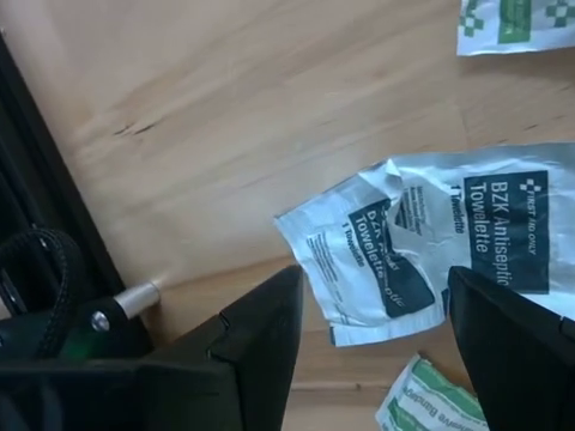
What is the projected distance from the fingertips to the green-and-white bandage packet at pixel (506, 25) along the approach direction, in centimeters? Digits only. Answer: 0.6
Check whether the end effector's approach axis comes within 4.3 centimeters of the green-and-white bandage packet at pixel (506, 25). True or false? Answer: False.
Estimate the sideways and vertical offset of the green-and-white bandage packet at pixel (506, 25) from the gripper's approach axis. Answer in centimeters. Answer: right by 3.0 / up by 6.7
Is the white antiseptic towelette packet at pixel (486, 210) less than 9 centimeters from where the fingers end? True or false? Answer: True.
